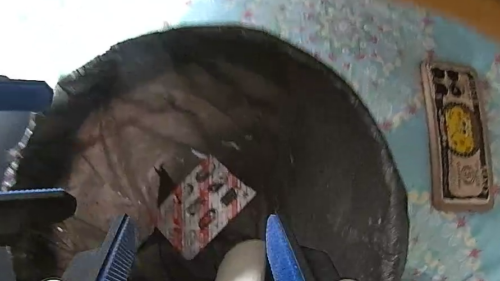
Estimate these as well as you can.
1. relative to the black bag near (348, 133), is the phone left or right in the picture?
Right.
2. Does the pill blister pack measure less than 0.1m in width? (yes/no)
Yes.
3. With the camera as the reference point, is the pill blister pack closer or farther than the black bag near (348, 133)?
Farther.
